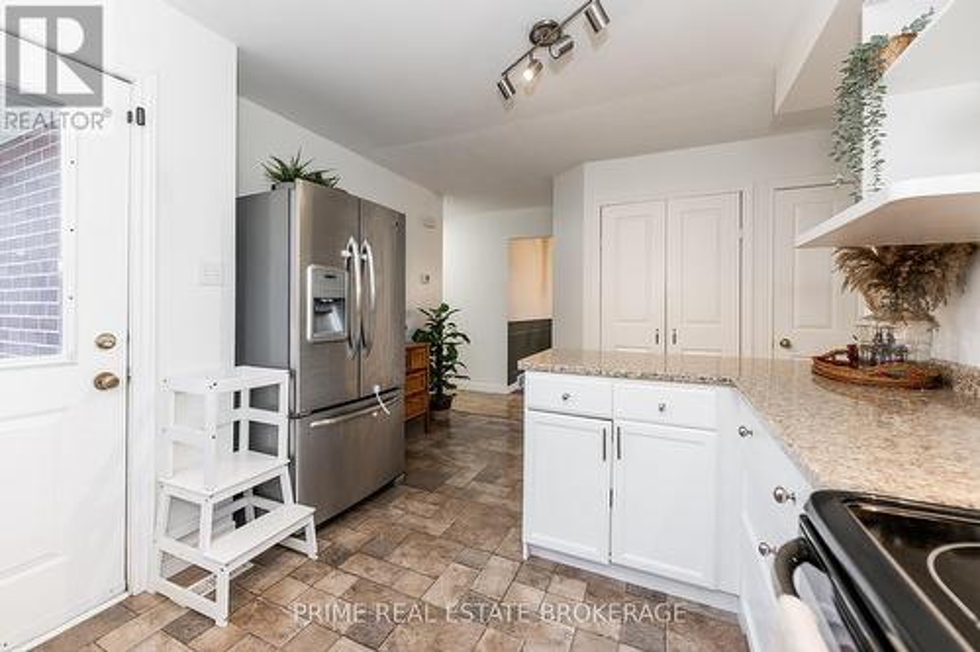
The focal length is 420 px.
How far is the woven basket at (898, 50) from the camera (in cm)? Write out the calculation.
Edge pixels: (915, 33), (884, 68)
Actual size ≈ 13.2 cm
Apparent size = √((915 - 884)² + (68 - 33)²) = 47 px
Depth = focal length × actual size / apparent size = 420 × 13.2 / 47 = 118.0 cm
